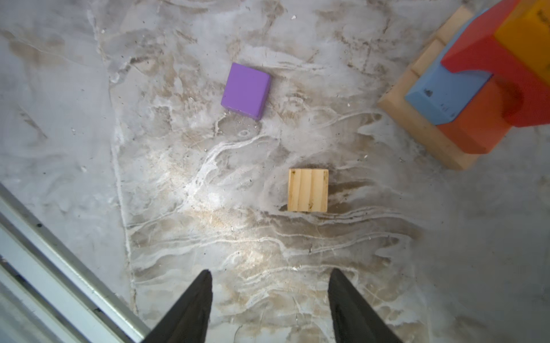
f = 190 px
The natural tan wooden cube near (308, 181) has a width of 0.029 m.
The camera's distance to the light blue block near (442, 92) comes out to 0.118 m.
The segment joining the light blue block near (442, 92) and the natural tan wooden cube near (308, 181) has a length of 0.097 m.
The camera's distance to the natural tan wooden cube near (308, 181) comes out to 0.142 m.
